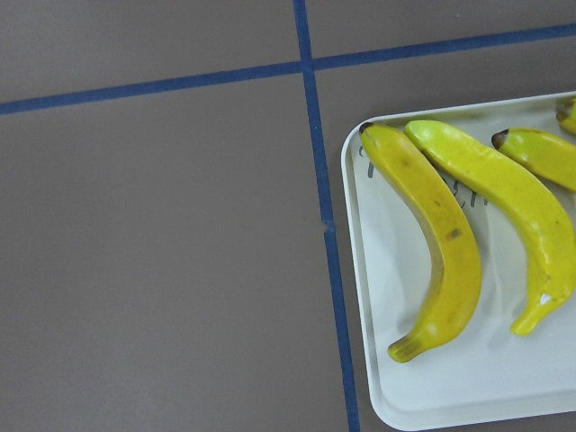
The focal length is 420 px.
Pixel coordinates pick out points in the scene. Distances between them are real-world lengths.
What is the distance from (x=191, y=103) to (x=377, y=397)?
0.30m

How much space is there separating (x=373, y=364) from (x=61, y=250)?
285mm

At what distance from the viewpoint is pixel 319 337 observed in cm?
36.1

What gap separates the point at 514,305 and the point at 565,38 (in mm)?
226

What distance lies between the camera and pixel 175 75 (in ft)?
1.14

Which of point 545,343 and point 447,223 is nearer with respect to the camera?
point 447,223

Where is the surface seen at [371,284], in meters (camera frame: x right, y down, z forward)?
(0.070, 0.057, 0.356)

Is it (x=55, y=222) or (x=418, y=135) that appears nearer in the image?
(x=418, y=135)

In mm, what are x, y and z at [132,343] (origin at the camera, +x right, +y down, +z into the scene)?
(-135, 109, 364)

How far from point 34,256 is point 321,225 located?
24.9 cm

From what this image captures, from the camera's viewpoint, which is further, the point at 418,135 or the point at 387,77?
the point at 387,77

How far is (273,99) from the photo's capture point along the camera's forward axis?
13.74 inches

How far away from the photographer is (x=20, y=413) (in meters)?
0.37

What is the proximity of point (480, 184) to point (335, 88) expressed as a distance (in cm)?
13.9

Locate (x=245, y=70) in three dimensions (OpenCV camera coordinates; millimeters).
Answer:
(-36, -123, 348)

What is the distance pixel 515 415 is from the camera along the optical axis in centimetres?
35.8

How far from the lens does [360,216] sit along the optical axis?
0.35 m

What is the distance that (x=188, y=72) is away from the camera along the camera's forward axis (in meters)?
0.35

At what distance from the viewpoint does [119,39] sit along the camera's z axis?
348mm

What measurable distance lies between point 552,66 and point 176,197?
33.1 cm

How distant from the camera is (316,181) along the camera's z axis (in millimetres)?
353
